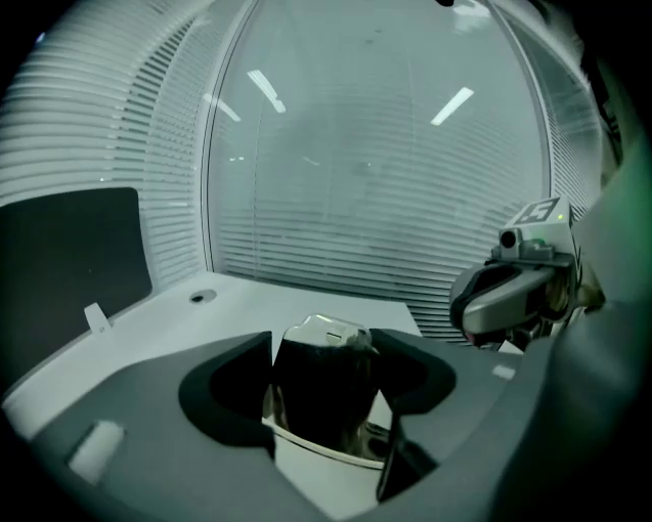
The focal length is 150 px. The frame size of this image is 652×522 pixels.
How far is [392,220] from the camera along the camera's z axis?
366mm

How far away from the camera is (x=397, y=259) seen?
0.392 meters

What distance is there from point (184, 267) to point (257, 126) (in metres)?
0.474

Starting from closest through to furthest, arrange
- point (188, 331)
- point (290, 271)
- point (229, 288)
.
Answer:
point (188, 331)
point (229, 288)
point (290, 271)

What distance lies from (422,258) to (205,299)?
0.556m

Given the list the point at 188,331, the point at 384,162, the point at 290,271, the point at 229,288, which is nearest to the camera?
the point at 188,331

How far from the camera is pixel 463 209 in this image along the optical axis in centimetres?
32.0

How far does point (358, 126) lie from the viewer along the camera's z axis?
307mm

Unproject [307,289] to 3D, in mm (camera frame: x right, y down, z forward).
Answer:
(-56, 86, 463)

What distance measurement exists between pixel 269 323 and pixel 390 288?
0.328m

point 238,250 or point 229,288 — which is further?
point 238,250

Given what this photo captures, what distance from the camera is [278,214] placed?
0.411m

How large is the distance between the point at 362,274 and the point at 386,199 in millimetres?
209

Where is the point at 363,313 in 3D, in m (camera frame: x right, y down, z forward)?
(0.081, 0.113, 0.317)

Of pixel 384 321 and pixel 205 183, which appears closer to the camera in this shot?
pixel 384 321

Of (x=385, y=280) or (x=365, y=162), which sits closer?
(x=365, y=162)

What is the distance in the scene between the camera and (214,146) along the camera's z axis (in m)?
0.357

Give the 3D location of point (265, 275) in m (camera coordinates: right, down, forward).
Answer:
(-0.195, 0.048, 0.478)

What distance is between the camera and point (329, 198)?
37.6 centimetres

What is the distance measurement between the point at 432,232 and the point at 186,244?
698 millimetres

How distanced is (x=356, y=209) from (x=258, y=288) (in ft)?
1.069

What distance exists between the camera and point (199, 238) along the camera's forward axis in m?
0.412

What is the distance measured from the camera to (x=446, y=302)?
0.399 m
